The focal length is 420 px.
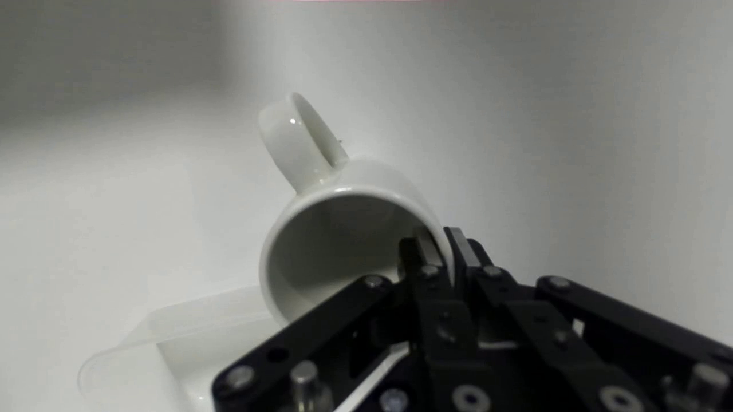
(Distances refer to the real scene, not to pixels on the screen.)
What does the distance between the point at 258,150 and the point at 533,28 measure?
163 mm

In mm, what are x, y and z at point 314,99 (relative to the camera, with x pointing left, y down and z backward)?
(29, -59, -230)

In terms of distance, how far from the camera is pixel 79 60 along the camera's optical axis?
216 millimetres

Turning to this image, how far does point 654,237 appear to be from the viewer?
276mm

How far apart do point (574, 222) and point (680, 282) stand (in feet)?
0.320

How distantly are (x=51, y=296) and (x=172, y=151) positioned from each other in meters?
0.133

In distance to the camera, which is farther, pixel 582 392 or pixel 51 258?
pixel 51 258

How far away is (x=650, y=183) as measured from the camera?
0.855 feet

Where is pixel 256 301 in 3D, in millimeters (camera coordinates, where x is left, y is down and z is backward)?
(72, 62, -274)

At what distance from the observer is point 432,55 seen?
224mm

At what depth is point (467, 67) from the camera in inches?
8.95

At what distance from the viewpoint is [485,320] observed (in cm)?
12.0

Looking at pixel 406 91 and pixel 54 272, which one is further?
pixel 54 272

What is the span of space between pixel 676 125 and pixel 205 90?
26.9 centimetres

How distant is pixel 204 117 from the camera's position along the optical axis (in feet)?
0.758

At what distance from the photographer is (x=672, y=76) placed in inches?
9.24

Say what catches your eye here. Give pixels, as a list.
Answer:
- loop handle (298, 143)
